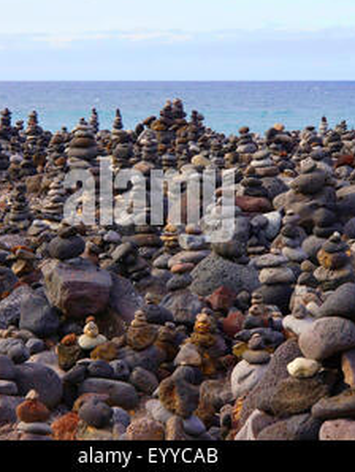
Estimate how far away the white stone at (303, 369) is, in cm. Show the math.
Endpoints: (286, 367), (321, 367)
Actual span ≈ 27.4 cm
Span in pixels = 321 - 286 = 35 px
Focal length ≈ 800 px
Depth = focal length × actual span / span in pixels = 800 × 27.4 / 35 = 626.3 cm
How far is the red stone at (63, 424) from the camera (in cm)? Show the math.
Endpoints: (51, 425), (79, 425)
Actual span ≈ 24.3 cm
Span in pixels = 79 - 51 = 28 px
Depth = focal length × actual span / span in pixels = 800 × 24.3 / 28 = 694.3 cm
